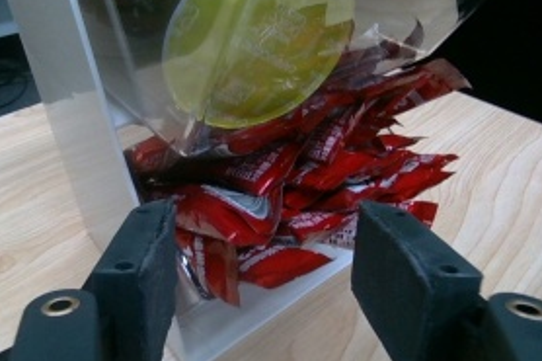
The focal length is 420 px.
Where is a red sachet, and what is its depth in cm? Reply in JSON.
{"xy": [271, 264], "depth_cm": 14.3}
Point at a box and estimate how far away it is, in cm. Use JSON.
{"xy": [186, 57], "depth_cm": 10.4}
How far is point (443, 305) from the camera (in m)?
0.073
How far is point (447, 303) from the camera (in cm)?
7.2
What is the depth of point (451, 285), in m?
0.071
